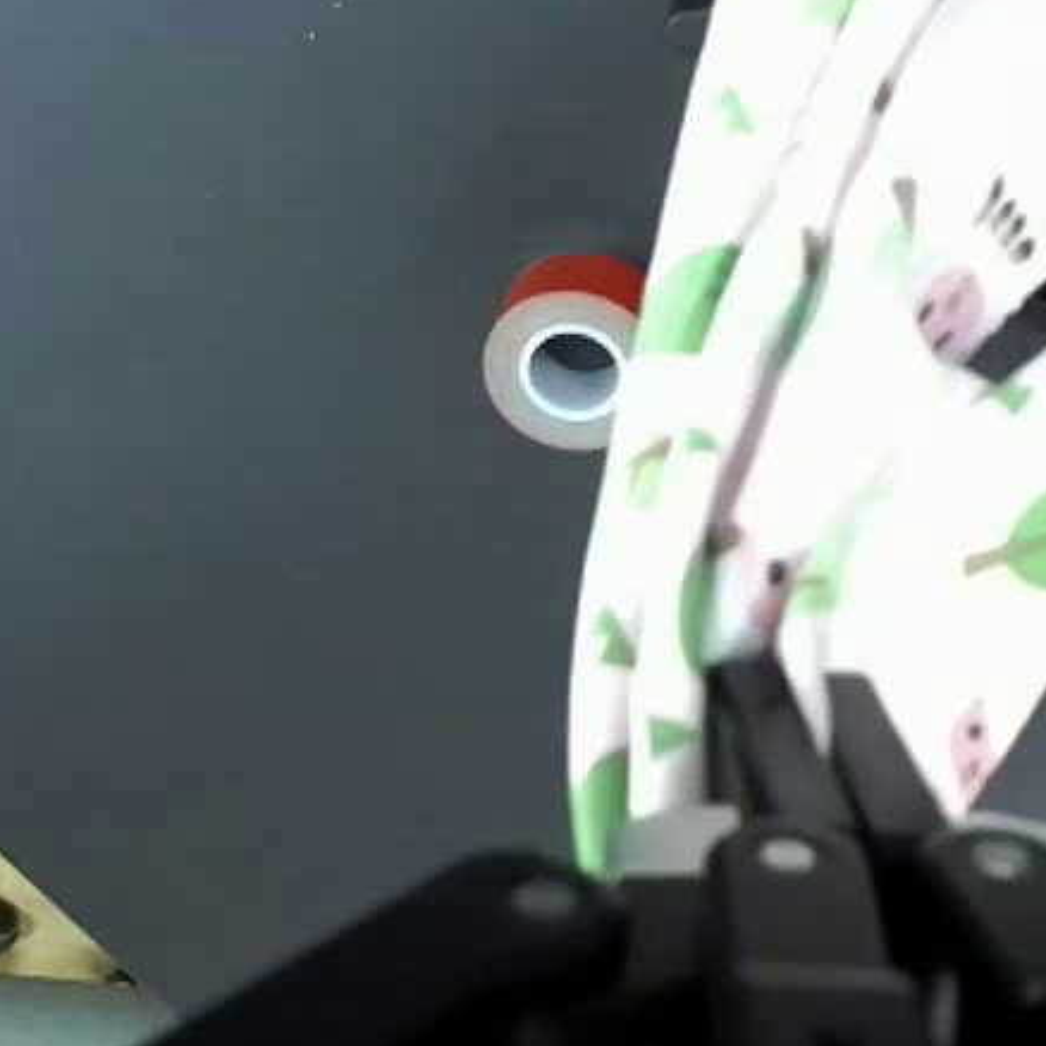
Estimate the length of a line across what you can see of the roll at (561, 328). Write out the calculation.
Actual size: about 5.5 cm
Endpoints: (534, 440), (580, 255)
Apparent size = sqrt((580 - 534)^2 + (440 - 255)^2) = 191 px
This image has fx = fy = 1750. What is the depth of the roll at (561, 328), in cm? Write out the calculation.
Depth = focal length * actual size / apparent size = 1750 * 5.5 / 191 = 50.4 cm
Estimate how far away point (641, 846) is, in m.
0.147
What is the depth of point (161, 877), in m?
0.710
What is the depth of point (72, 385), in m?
0.564
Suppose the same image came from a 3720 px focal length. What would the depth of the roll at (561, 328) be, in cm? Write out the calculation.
Depth = focal length * actual size / apparent size = 3720 * 5.5 / 191 = 107.1 cm
